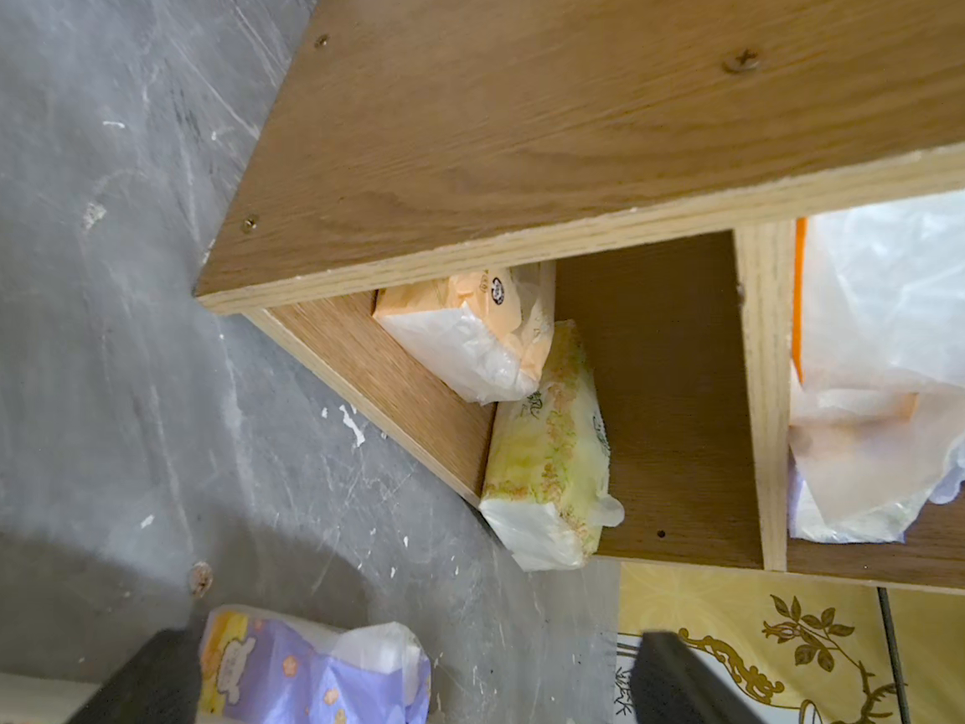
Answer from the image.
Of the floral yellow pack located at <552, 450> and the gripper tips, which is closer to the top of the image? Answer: The floral yellow pack located at <552, 450>
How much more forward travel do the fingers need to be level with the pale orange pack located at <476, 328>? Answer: Around 15.5 centimeters
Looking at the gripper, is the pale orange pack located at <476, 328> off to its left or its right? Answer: Right
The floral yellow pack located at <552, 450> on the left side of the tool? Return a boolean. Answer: False
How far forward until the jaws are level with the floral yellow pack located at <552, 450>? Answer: Around 19.4 centimeters
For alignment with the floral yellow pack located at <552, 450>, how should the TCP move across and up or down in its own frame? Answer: 8.2 centimeters right, 10.3 centimeters down
